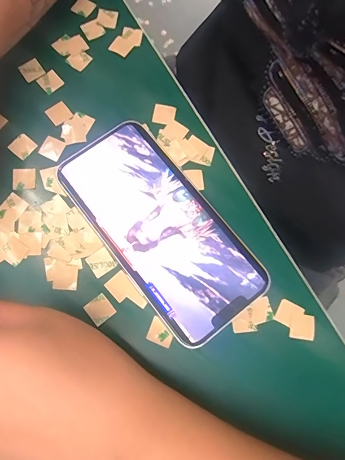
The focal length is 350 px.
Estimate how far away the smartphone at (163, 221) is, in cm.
22.7
